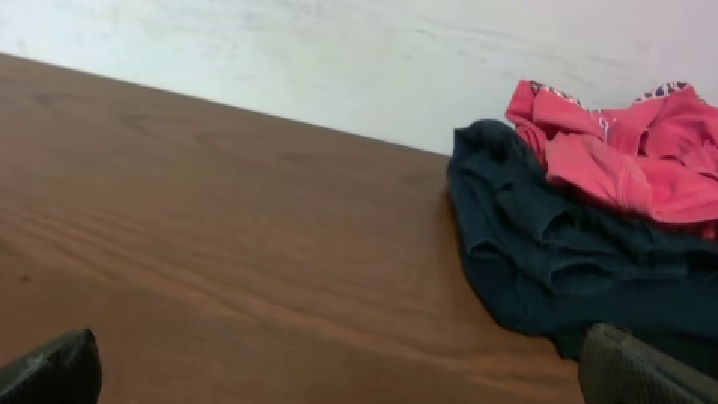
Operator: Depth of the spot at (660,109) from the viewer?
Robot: It's 47.0 cm away.
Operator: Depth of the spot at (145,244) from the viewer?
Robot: It's 37.4 cm away.
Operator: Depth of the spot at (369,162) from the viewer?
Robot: It's 56.8 cm away.
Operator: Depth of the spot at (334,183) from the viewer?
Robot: It's 51.1 cm away.
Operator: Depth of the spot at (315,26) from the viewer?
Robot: It's 56.8 cm away.
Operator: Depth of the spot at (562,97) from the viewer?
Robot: It's 43.8 cm away.
